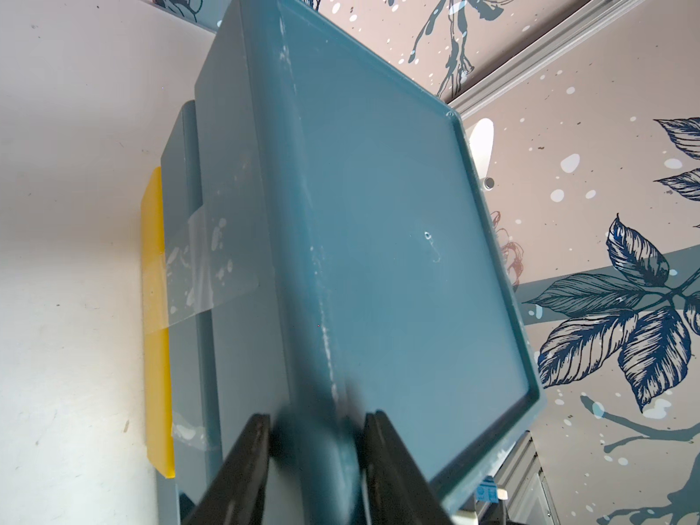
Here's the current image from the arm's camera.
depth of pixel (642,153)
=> Approx. 58.6 cm
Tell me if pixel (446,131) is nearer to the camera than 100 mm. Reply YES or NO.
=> NO
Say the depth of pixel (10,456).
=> Approx. 17.0 cm
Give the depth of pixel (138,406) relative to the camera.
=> Approx. 22.4 cm
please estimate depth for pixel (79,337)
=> Approx. 20.8 cm
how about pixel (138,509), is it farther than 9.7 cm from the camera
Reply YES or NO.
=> YES
